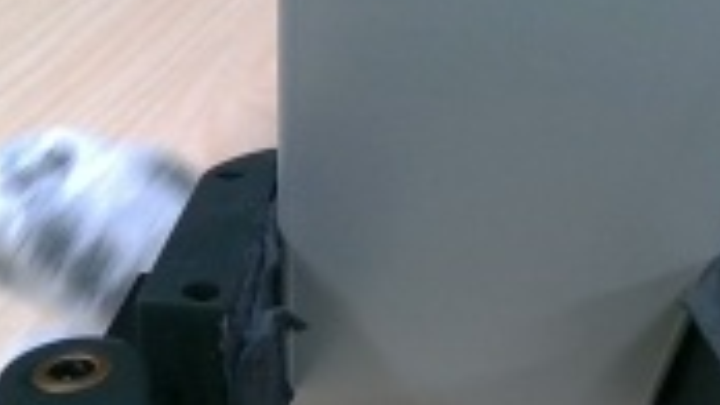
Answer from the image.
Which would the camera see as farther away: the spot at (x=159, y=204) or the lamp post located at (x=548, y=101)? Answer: the spot at (x=159, y=204)
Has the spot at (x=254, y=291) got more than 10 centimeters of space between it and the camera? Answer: no
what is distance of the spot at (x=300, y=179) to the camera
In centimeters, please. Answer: 8.2 centimeters
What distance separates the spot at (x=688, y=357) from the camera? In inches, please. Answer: 3.4 inches
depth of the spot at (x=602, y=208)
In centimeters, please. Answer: 7.9 centimeters
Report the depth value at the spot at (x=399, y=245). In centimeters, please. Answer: 8.4 centimeters
